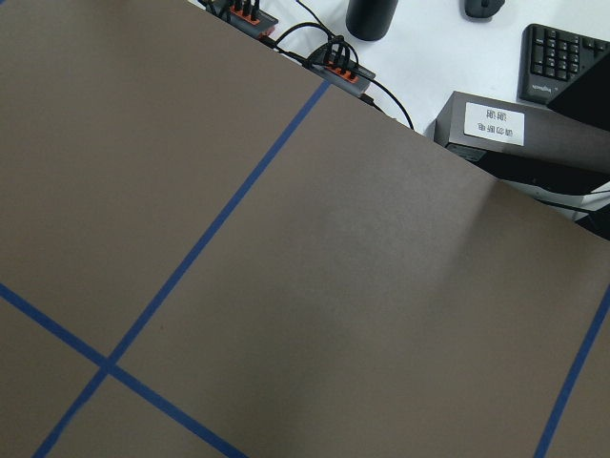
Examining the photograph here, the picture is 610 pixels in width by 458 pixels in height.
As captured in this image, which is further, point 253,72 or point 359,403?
point 253,72

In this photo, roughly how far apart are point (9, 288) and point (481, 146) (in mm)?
549

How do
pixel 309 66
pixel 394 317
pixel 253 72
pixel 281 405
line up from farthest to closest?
1. pixel 309 66
2. pixel 253 72
3. pixel 394 317
4. pixel 281 405

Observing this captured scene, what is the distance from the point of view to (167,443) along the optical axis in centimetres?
40.1

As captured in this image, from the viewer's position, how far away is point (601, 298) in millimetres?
468

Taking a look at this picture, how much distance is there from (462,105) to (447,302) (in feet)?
0.877

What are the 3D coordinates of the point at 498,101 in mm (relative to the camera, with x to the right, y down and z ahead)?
(253, -164, 574)

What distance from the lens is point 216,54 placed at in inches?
20.51

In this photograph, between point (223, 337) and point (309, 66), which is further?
point (309, 66)

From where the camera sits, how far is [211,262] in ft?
1.479

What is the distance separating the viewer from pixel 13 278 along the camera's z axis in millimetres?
433

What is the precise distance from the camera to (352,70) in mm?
614

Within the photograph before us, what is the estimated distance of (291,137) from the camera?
49.7cm

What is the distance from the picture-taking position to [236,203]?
1.545 ft

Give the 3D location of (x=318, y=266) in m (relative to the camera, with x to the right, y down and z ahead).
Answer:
(0.014, 0.041, 0.458)

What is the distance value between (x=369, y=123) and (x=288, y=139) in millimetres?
96

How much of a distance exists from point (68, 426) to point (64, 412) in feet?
0.043

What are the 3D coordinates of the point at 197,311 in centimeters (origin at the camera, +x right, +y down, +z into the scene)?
(-10.7, 8.3, 43.6)

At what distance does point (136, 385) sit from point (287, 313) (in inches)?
6.16

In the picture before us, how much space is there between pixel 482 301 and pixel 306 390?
20.3 cm

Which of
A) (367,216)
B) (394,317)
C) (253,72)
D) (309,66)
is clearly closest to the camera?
(394,317)

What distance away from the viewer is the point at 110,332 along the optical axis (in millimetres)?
425

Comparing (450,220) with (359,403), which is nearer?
(359,403)
